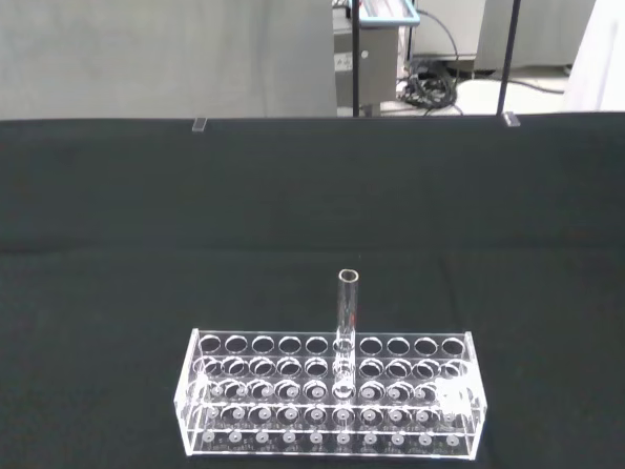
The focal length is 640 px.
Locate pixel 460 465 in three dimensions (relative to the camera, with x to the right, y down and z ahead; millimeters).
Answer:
(126, 197, 549)

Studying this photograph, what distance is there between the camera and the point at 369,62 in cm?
215.2

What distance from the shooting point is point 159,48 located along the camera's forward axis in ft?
5.647

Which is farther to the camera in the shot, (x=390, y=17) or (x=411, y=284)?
(x=390, y=17)

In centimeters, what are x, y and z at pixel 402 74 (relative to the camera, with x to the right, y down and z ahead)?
(38.9, -69.1, 277.1)

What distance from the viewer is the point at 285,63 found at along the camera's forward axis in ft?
5.768

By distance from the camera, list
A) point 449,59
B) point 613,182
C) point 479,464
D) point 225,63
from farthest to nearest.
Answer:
point 449,59
point 225,63
point 613,182
point 479,464

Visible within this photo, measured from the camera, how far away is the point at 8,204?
2.833 feet

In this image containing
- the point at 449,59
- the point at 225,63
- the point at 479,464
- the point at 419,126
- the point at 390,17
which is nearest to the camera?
the point at 479,464

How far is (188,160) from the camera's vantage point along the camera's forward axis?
946 mm

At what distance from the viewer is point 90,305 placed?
70.9 cm

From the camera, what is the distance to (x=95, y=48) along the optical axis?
5.625 ft

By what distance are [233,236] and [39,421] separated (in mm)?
310

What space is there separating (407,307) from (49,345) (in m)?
0.375

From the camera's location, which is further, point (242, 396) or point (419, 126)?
point (419, 126)

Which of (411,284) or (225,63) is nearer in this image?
(411,284)

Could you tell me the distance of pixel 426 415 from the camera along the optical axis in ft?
1.788

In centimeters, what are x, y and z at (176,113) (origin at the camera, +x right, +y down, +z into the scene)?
(-38.4, -34.5, 182.9)

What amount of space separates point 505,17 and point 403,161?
1.877m

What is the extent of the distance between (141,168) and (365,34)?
1.346 meters

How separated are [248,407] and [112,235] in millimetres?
355

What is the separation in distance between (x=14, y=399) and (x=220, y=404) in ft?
0.688

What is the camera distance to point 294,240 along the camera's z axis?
79.4 centimetres
